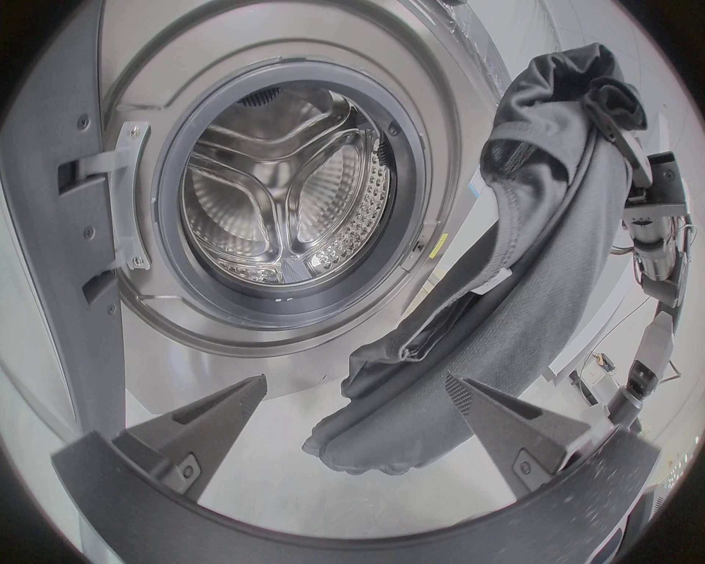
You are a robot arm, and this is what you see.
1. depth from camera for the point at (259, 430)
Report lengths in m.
0.353 m.
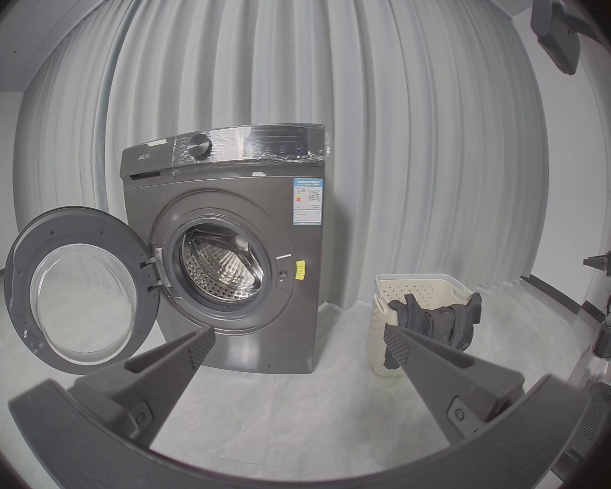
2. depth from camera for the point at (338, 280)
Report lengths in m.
1.026 m.
